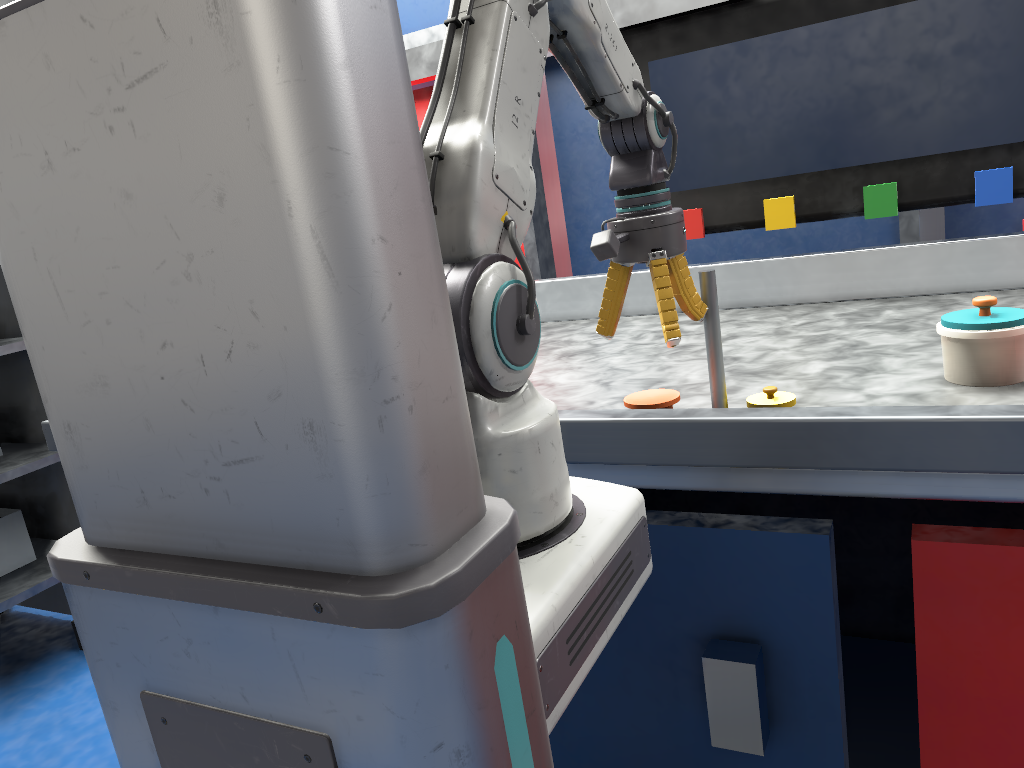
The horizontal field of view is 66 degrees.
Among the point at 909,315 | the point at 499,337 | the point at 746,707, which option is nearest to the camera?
the point at 499,337

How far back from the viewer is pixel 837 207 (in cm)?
155.3

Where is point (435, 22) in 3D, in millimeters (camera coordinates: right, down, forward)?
(-278, -1312, 2881)

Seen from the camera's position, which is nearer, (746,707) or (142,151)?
(142,151)

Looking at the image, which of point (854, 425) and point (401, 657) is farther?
point (854, 425)

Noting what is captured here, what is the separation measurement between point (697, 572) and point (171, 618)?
678mm

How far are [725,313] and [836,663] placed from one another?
890 millimetres

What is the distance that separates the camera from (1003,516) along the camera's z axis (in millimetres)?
1525

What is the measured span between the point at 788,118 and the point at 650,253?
2.639ft

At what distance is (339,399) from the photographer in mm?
332

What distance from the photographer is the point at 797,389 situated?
105.6 centimetres

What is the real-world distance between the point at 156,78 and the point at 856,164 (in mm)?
1419

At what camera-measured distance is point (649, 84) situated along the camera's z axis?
5.413 ft

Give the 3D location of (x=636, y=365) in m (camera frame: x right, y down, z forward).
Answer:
(0.208, -0.031, 1.329)

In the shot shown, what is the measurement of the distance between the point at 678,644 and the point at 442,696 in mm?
705

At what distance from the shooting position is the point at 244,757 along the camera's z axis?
1.330 feet

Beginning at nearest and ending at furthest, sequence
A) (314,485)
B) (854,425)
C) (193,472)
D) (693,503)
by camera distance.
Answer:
(314,485), (193,472), (854,425), (693,503)

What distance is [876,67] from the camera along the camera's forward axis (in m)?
1.417

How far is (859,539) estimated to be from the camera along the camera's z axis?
1664 mm

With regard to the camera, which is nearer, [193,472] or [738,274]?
[193,472]

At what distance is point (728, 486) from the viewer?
85.5 centimetres

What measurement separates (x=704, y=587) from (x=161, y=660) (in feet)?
2.226

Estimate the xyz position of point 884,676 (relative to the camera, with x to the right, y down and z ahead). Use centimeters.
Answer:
(73.5, 57.7, 156.7)
